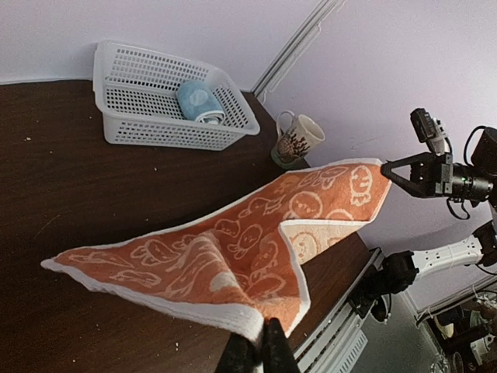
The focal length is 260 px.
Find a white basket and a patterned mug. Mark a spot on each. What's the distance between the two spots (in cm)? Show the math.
White basket: at (137, 81), depth: about 54.6 cm
Patterned mug: at (304, 134), depth: about 63.4 cm
Offset across the image: about 42.6 cm
Depth offset = 63.4 - 54.6 = 8.8 cm
Total distance = sqrt(offset across the image^2 + depth offset^2) = sqrt(42.6^2 + 8.8^2) = 43.5 cm
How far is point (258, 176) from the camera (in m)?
0.639
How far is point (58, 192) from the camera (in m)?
0.324
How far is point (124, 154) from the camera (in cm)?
44.4
